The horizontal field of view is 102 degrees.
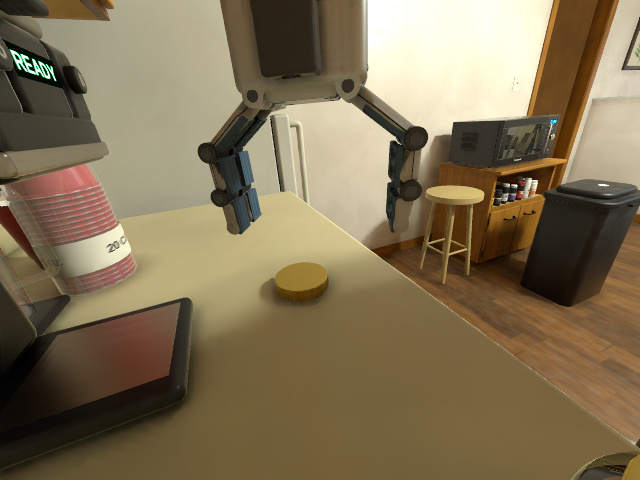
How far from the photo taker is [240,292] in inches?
12.99

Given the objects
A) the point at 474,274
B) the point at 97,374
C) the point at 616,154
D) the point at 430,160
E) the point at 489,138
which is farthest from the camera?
the point at 616,154

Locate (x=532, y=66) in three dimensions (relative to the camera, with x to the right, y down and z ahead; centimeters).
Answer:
(174.6, -142.6, 211.5)

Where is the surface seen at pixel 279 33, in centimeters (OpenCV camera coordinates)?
(-2.1, -10.6, 13.2)

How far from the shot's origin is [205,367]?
0.753 ft

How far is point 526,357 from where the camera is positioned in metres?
1.236

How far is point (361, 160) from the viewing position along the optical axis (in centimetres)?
184.7

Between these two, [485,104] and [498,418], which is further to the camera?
[485,104]

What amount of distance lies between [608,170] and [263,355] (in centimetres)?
380.5

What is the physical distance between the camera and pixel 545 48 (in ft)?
6.823

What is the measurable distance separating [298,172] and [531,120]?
1.504 metres

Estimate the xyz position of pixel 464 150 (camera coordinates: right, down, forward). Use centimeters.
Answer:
(102.5, -63.5, 182.6)

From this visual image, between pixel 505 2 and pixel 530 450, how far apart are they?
2723 mm

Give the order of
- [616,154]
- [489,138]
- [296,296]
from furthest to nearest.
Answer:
[616,154]
[489,138]
[296,296]

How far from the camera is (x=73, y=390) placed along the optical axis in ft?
0.639

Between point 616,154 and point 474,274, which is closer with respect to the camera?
point 474,274

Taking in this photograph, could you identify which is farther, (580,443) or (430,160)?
(430,160)

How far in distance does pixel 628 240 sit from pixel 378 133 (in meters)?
2.336

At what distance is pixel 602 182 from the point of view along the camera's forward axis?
4.708ft

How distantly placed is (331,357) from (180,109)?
78.3cm

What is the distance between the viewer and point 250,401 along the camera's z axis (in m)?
0.198

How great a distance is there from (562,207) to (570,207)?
0.115 ft

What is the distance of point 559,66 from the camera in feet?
8.149
